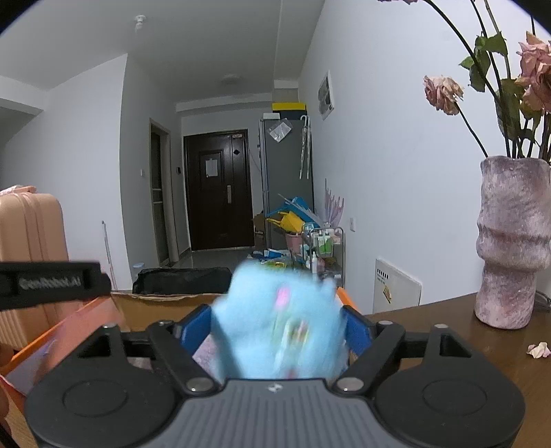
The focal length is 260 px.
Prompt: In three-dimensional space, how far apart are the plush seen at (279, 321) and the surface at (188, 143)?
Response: The estimated distance from the surface at (188, 143) to the plush seen at (279, 321) is 4.7 meters.

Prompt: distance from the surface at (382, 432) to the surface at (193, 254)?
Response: The straight-line distance between the surface at (382, 432) and the surface at (193, 254) is 4.6 meters.

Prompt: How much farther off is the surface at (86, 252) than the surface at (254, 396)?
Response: In this image, the surface at (86, 252) is behind the surface at (254, 396) by roughly 2.2 meters.

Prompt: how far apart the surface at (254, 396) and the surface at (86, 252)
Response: The surface at (254, 396) and the surface at (86, 252) sit about 3.0 meters from each other.

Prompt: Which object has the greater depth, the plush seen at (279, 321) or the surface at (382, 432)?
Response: When the plush seen at (279, 321) and the surface at (382, 432) are compared by camera distance, the farther is the plush seen at (279, 321).

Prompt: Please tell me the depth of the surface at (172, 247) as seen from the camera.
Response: The surface at (172, 247) sits 3.7 meters from the camera.

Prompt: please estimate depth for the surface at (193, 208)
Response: From where the picture was taken, the surface at (193, 208) is about 4.4 meters away.

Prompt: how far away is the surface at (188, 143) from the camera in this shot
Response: The distance from the camera to the surface at (188, 143) is 4.1 meters.

